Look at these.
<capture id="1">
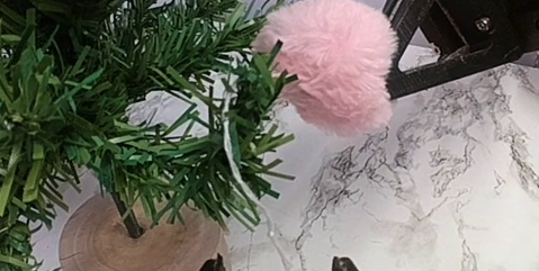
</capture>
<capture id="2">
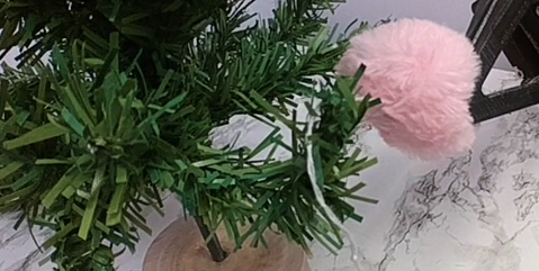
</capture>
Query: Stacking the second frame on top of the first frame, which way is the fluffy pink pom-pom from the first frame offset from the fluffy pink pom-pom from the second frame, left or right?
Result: left
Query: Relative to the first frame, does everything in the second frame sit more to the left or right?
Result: right
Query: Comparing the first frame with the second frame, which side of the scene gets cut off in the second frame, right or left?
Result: right
